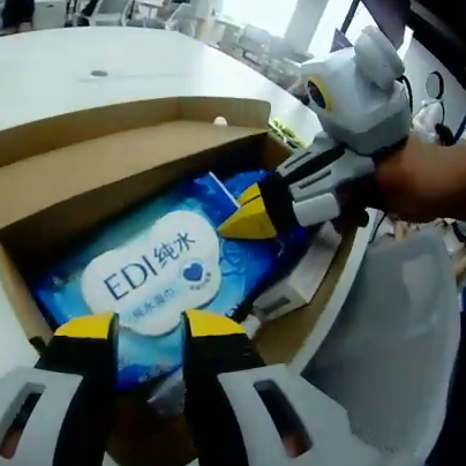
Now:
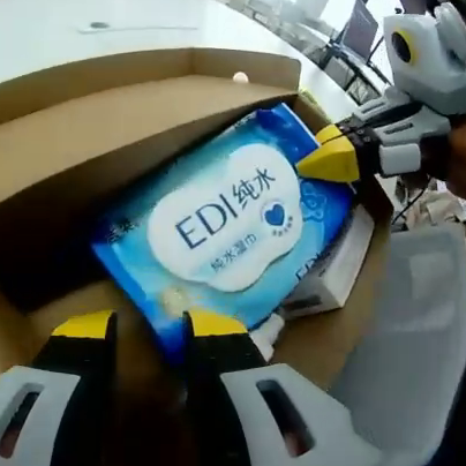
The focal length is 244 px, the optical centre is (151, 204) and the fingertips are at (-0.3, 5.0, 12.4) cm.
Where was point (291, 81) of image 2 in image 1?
[262, 121]
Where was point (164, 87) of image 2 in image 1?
[154, 133]
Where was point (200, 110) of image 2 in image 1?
[180, 151]
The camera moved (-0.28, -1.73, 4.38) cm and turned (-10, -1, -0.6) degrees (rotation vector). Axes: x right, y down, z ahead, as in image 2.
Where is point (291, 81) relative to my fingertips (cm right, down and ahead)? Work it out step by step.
In image 1: (262, 121)
Lens distortion: too large to triangulate
Depth ≈ 19.7 cm
Right of the camera ≈ 14.4 cm
Down from the camera ≈ -12.6 cm
Offset = (right, down, depth) − fingertips = (14.4, -12.6, 19.7) − (-0.3, 5.0, 12.4) = (14.7, -17.6, 7.3) cm
Between the fingers? no
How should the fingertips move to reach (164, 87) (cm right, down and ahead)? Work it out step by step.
In image 1: (154, 133)
Lens distortion: too large to triangulate
Depth ≈ 22.1 cm
Right of the camera ≈ 1.3 cm
Down from the camera ≈ -11.6 cm
Offset = (right, down, depth) − fingertips = (1.3, -11.6, 22.1) − (-0.3, 5.0, 12.4) = (1.6, -16.6, 9.7) cm
Between the fingers? no
